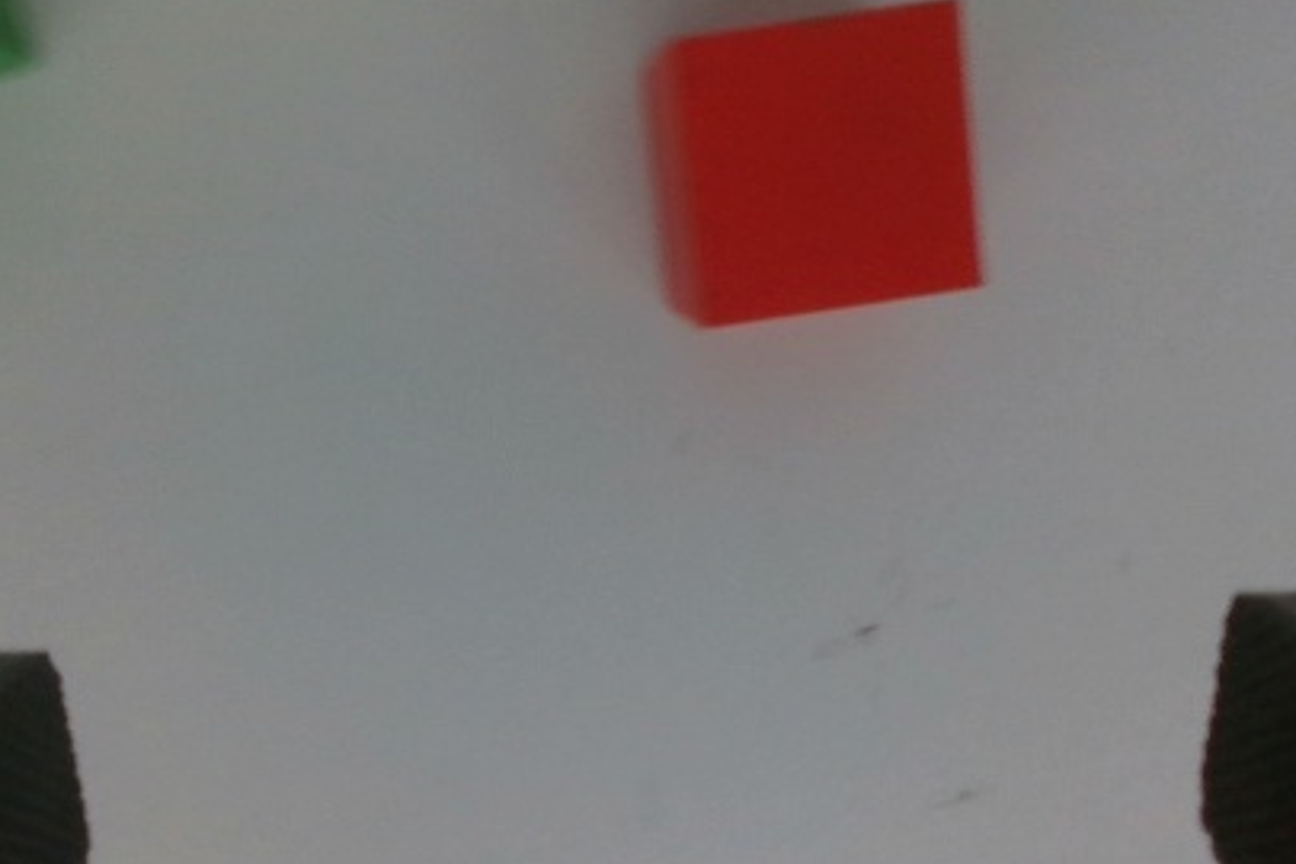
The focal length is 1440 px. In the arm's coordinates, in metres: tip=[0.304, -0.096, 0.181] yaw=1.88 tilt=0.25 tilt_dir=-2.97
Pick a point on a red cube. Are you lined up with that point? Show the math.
Red cube: at (820, 158)
Where the gripper would land: (574, 409)
Gap right in the image ≈ 0.043 m
Gap up in the image ≈ 0.048 m
Image right, in the arm's axes = (cos(yaw), sin(yaw)) = (cos(1.88), sin(1.88)) = (-0.304, 0.953)
Image up, in the arm's axes = (-sin(yaw), cos(yaw)) = (-0.953, -0.304)
Move = gap right * image right + gap up * image up = 0.043 * (-0.304, 0.953) + 0.048 * (-0.953, -0.304) = (-0.059, 0.026) m
Goal = tip + move = (0.304, -0.096) + (-0.059, 0.026) = (0.245, -0.070) m
Length of the move = sqrt((-0.059)^2 + 0.026^2) = 0.064 m
Lined up (within 0.02 m)? 0.064 >= 0.02, so no
